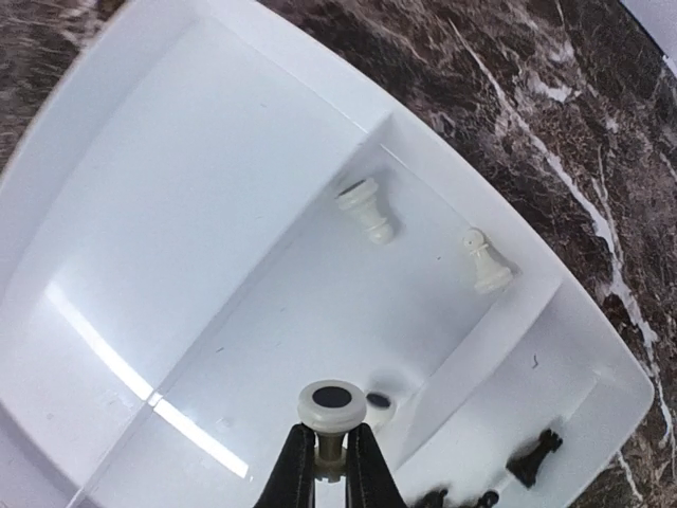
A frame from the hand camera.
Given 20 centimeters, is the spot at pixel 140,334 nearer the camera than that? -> Yes.
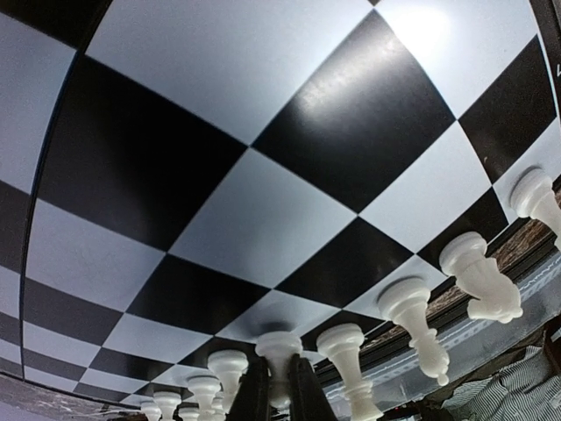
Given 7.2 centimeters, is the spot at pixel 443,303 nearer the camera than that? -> No.
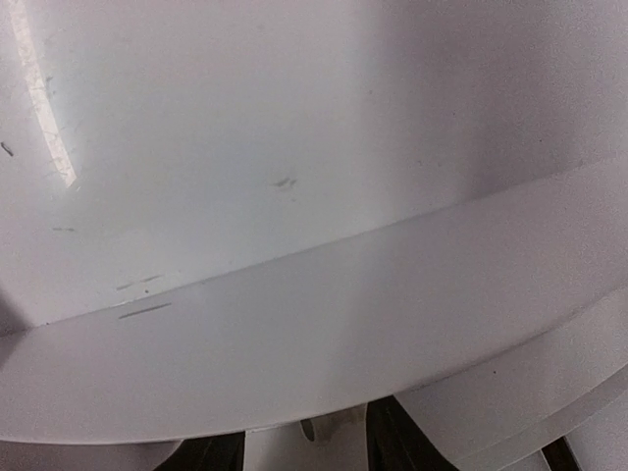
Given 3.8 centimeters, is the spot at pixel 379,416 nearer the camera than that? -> No.
